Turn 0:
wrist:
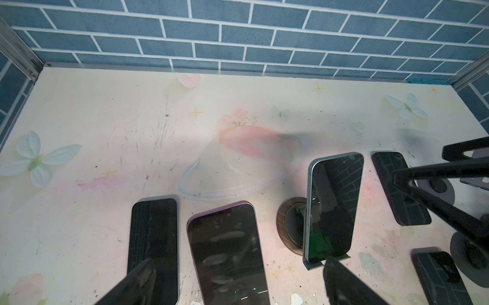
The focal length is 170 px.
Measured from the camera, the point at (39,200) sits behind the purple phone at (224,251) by 10.4 cm.
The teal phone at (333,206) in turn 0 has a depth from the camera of 22.2 cm.
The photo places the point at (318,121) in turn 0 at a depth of 41.4 cm.
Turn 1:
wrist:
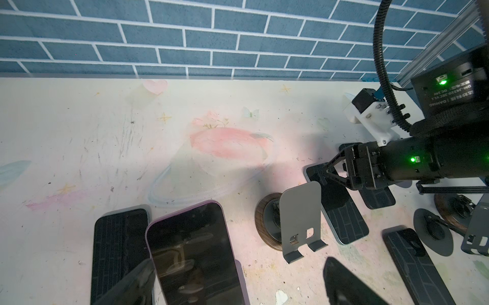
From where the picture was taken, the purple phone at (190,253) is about 16.2 cm away.
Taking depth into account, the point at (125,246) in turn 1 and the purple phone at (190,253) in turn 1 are 14.6 cm apart.
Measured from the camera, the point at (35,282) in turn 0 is 23.8 cm away.
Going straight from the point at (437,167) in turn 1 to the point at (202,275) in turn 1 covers 26.8 cm.
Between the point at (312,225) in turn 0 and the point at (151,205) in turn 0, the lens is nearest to the point at (312,225) in turn 0.
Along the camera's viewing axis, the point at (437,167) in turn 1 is 18.4 cm out.
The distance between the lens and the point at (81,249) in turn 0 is 26.0 cm.
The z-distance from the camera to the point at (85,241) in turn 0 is 26.4 cm.
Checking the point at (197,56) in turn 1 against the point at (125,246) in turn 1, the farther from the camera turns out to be the point at (197,56) in turn 1.
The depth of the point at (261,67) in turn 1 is 48.9 cm.
